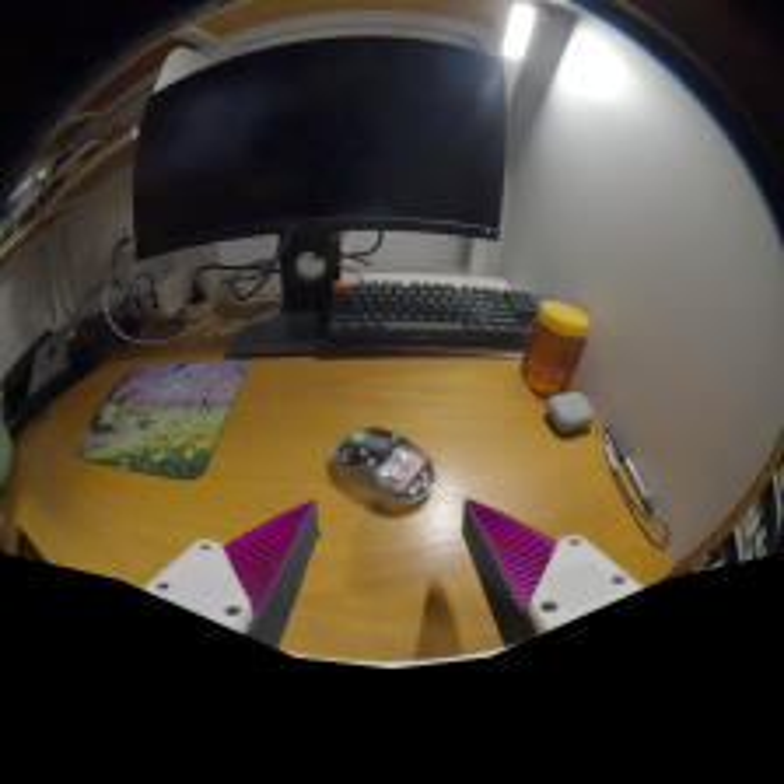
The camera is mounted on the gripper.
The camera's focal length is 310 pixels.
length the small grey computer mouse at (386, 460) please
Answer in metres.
0.094
